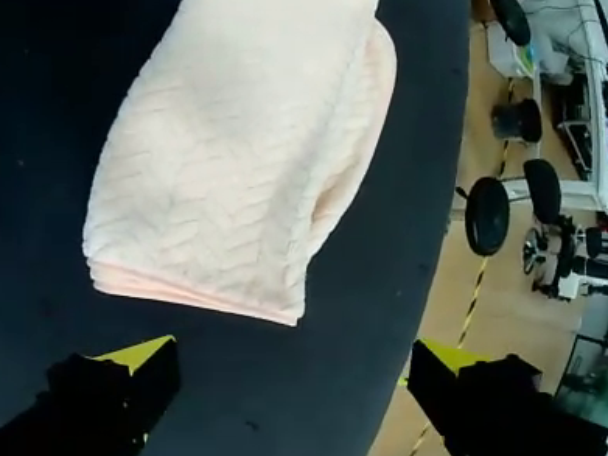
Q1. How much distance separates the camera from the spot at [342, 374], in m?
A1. Around 0.346 metres.

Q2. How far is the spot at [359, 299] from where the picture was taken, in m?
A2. 0.345 metres, roughly.

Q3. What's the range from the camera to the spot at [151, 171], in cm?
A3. 21.2 centimetres, roughly.

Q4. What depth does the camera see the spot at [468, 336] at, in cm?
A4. 164.7 centimetres.

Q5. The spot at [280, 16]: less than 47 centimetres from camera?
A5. yes

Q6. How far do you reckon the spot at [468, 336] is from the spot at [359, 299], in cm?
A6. Around 167.2 centimetres.

